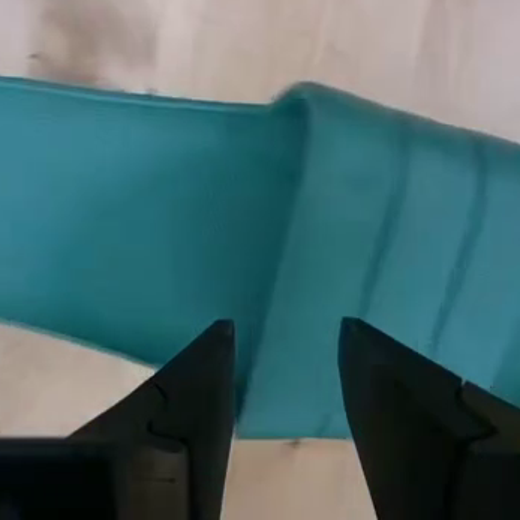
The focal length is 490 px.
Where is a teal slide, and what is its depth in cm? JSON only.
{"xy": [104, 218], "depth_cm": 14.9}
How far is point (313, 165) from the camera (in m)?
0.11
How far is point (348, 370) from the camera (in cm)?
9.3
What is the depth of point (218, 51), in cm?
16.8
